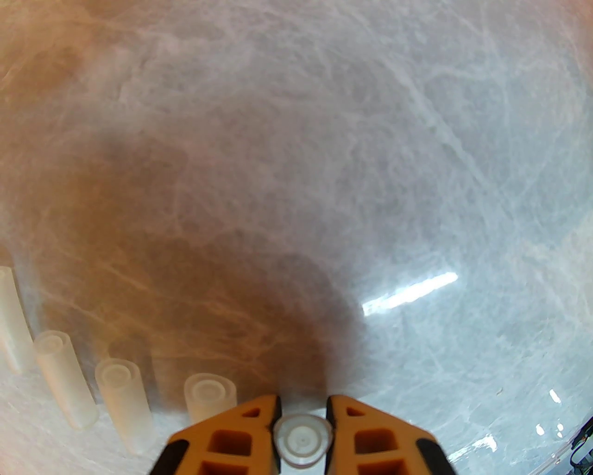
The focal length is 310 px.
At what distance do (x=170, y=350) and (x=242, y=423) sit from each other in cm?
3.0

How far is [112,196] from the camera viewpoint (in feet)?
0.219

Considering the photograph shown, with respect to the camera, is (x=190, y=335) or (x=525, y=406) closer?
(x=190, y=335)

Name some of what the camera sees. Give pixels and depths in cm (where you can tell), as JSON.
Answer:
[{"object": "table", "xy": [370, 139], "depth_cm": 6.9}, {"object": "see-through cap", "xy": [302, 439]}]

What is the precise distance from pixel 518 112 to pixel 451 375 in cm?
9.5

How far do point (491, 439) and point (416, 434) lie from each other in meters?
0.128

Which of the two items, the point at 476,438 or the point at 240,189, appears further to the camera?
the point at 476,438

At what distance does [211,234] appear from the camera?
2.86 inches

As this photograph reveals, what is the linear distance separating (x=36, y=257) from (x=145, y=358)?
0.048 metres

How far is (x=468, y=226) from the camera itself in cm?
7.9

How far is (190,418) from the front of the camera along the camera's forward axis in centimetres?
9.3

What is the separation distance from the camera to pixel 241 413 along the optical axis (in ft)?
0.246

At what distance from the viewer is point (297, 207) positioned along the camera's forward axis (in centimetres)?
7.3

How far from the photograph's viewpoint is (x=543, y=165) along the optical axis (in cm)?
7.5

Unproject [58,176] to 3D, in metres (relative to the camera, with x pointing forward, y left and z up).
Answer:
(0.063, 0.064, 0.020)

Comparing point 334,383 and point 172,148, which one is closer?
point 172,148

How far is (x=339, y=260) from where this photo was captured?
78 mm

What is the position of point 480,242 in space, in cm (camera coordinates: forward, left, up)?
(8.1, -5.5, 0.2)
